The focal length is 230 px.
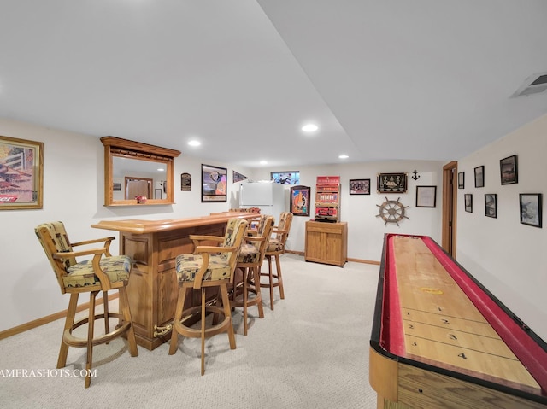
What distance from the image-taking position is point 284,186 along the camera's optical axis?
586 centimetres

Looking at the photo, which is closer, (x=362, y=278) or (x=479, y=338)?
(x=479, y=338)

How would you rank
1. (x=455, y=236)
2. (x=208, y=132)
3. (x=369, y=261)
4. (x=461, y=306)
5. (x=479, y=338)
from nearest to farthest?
(x=479, y=338) < (x=461, y=306) < (x=208, y=132) < (x=455, y=236) < (x=369, y=261)

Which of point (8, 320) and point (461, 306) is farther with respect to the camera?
point (8, 320)

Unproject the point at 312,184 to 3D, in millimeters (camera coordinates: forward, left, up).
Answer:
(5824, -968, 489)

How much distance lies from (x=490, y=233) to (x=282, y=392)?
2487mm

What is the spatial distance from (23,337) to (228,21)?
137 inches

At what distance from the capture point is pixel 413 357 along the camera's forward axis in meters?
0.87

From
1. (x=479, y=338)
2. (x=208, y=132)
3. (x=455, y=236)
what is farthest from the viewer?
(x=455, y=236)

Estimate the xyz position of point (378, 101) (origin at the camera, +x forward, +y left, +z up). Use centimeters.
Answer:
(150, -67, 66)

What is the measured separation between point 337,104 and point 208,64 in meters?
0.85

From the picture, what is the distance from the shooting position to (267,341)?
2.35 metres

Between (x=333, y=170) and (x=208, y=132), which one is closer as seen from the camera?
(x=208, y=132)

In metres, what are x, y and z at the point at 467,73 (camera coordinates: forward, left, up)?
(1.10, -0.91, 0.62)

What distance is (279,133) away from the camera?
9.38 feet

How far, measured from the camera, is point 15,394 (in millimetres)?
1690

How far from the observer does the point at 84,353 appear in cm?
212

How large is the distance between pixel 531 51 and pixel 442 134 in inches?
56.0

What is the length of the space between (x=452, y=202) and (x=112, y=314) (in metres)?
5.23

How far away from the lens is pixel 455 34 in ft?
2.75

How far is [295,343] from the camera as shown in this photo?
7.59ft

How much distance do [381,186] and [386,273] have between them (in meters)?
3.62

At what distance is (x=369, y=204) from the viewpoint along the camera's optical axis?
516 cm
